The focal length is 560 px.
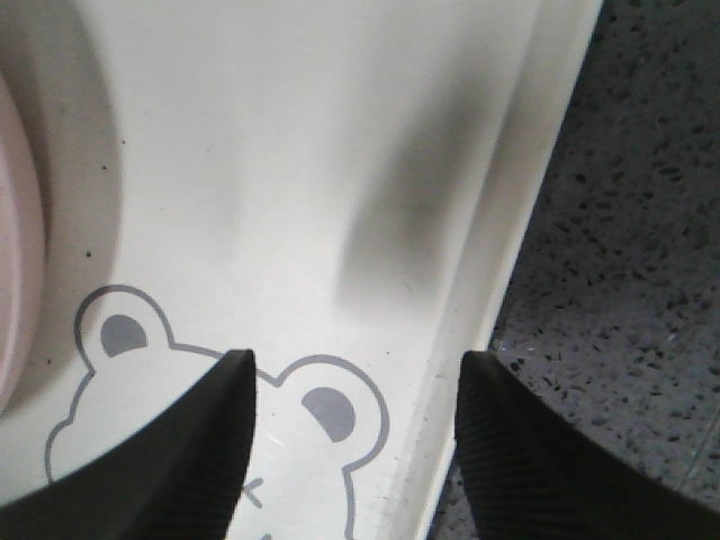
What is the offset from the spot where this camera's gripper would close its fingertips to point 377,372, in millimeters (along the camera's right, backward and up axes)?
(4, -30, -4)

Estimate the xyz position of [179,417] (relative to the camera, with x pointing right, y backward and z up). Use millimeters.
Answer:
(-28, -86, -26)

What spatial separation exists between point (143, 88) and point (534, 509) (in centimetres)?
13.9

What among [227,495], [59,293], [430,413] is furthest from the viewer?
[59,293]

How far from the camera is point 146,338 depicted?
0.552ft

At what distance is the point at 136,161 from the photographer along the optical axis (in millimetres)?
159

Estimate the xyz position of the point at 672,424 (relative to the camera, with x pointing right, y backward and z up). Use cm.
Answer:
(7.0, -12.7, -4.0)

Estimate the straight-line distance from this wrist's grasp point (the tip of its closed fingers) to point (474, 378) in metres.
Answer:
0.026

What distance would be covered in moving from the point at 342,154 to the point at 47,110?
0.090 meters

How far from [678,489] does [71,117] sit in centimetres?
18.4

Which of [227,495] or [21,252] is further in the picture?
[21,252]

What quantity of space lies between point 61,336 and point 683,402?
0.572 feet

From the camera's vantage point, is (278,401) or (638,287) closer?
(638,287)

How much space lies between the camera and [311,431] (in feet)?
0.522

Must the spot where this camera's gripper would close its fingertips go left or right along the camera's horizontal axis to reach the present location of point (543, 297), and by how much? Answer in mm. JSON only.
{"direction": "right", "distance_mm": 42}

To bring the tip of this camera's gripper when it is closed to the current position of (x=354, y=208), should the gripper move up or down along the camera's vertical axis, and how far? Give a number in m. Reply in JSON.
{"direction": "up", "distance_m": 0.041}

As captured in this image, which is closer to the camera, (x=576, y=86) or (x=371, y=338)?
(x=576, y=86)

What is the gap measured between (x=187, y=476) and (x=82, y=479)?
0.041ft

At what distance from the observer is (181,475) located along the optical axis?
0.235 ft

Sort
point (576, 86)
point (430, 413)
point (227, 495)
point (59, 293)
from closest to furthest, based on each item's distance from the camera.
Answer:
point (227, 495) → point (576, 86) → point (430, 413) → point (59, 293)

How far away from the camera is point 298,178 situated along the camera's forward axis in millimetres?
147

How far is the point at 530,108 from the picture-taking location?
5.04 inches

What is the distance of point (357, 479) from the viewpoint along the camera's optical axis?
158mm

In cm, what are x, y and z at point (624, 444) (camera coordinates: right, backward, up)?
(6.0, -12.9, -4.5)

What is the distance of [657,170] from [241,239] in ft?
0.340

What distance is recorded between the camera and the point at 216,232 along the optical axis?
156 mm

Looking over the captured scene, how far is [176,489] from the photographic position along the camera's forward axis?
69mm
